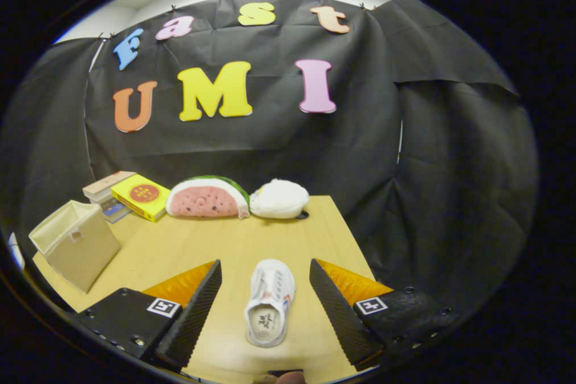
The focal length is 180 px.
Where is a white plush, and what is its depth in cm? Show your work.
Pixel: (279, 199)
Endpoints: (250, 197), (309, 200)
Apparent span = √((309 − 250)² + (200 − 197)²) = 59 px
Physical span ≈ 19.3 cm
Distance from the camera = focal length × physical span ÷ apparent span = 180 × 19.3 ÷ 59 = 58.9 cm
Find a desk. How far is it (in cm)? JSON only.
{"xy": [218, 247], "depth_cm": 45.8}
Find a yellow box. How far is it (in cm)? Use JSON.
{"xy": [141, 197], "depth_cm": 58.3}
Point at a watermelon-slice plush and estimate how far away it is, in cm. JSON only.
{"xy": [207, 197], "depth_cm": 57.4}
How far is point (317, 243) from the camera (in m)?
0.471
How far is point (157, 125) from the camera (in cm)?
76.2
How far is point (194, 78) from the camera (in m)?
0.689
